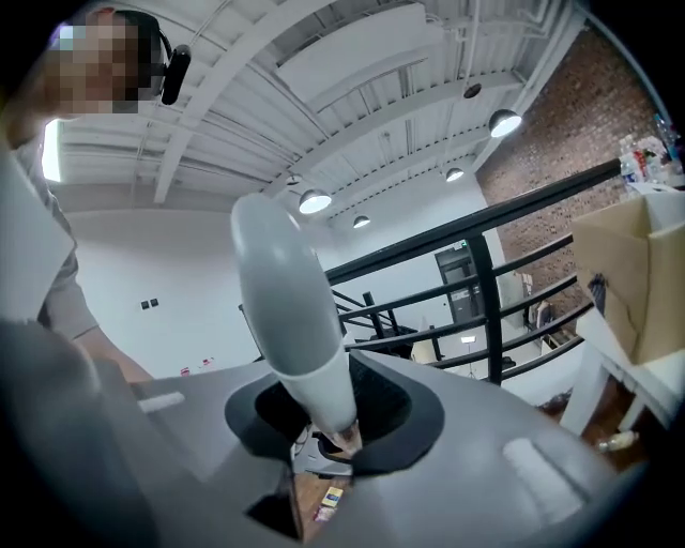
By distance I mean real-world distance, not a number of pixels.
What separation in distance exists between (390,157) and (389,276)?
12.485ft

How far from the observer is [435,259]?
16.522ft

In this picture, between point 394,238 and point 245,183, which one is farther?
point 394,238

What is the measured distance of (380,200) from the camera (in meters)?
5.46

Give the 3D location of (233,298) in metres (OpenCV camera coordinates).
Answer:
(-1.634, 0.448, 2.257)

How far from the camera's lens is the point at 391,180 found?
469.4cm

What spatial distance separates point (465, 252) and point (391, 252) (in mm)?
5961

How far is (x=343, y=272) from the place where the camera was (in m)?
0.71

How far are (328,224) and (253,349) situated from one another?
4.91 m

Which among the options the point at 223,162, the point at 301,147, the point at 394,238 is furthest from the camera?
the point at 394,238

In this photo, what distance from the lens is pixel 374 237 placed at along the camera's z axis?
5.75m

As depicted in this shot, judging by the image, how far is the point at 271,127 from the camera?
64.28 inches

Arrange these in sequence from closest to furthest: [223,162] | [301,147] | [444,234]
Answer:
[444,234]
[223,162]
[301,147]

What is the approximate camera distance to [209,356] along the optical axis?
1.66 m

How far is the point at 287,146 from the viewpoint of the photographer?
207.4 cm

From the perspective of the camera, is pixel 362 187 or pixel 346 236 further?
pixel 346 236

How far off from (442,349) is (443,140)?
614.3cm

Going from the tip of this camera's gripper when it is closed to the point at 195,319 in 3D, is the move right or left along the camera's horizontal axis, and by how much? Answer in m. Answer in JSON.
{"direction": "left", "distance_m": 1.875}

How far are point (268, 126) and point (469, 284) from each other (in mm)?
2607

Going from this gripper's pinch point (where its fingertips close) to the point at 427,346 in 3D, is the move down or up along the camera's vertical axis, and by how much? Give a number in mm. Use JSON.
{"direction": "down", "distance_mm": 2027}

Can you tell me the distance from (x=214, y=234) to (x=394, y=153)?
4049mm

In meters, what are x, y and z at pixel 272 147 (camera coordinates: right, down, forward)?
(-0.982, -1.824, 1.973)

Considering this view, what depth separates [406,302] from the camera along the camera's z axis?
632mm

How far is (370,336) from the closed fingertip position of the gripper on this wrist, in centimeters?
588.7

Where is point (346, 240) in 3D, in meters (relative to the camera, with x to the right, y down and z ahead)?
(0.304, -1.138, 6.208)

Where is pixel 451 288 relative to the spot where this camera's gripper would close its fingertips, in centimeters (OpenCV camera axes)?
(44.6, 2.1, 44.7)

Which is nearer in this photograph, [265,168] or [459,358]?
[459,358]
